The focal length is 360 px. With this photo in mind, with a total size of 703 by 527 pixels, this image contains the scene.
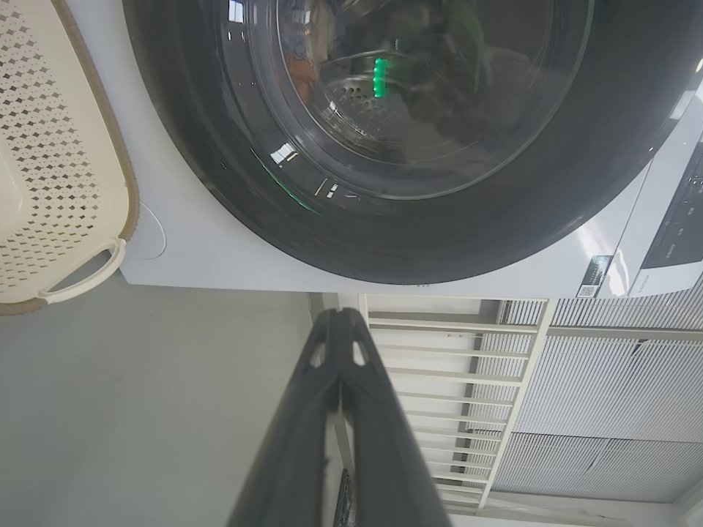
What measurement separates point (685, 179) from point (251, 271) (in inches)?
19.00

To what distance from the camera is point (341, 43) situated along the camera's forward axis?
0.33 meters

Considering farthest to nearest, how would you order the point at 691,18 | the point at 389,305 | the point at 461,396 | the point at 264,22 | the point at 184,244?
the point at 461,396
the point at 389,305
the point at 184,244
the point at 264,22
the point at 691,18

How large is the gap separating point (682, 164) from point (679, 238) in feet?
0.32

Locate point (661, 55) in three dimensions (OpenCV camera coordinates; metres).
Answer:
(0.222, -0.149, 0.240)

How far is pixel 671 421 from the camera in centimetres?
182.6

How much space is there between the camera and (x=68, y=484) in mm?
456

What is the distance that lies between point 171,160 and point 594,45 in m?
0.42

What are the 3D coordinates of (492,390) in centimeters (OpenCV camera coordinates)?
(75.1, 68.1, 189.5)

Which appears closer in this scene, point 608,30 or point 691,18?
point 691,18

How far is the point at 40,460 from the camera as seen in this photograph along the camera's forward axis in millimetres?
419

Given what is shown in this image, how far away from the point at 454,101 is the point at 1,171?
19.44 inches

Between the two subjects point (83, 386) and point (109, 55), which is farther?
point (83, 386)

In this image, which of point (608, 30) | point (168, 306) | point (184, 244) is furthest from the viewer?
point (168, 306)

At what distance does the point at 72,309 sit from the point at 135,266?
0.09m

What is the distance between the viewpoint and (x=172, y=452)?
67.0 centimetres

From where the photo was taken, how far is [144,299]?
59.2 centimetres

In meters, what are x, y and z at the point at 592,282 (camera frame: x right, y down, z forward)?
(0.281, 0.022, 0.409)

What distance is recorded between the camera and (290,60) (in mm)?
338

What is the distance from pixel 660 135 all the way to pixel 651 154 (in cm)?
1.7

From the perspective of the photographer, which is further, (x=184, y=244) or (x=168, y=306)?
(x=168, y=306)

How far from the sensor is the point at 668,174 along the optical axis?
1.060 feet

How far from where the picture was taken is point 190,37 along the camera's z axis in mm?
284
